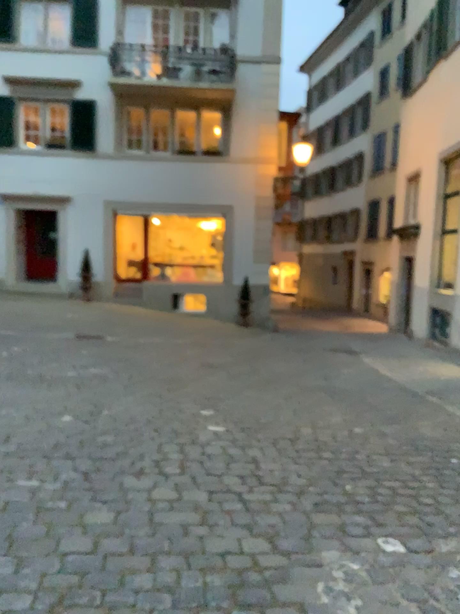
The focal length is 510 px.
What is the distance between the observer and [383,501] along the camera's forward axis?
3117 millimetres

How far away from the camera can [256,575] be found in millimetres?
2203

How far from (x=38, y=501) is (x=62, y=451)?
0.76 m

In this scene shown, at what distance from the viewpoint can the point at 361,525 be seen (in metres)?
2.77

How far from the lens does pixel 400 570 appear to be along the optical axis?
7.80ft

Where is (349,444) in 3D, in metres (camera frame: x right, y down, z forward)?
(0.99, 1.18, 4.22)

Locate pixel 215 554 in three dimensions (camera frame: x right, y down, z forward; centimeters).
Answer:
(-6, 115, 234)

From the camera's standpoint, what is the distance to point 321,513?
9.38 feet

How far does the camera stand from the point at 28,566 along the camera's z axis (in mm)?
2148

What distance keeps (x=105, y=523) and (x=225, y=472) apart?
1002 millimetres

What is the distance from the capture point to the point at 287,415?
16.0 ft

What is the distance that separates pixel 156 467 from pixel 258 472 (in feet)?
2.22

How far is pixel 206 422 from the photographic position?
4.43 metres

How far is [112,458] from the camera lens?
134 inches

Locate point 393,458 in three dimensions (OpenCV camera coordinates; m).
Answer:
(1.26, 1.21, 3.95)
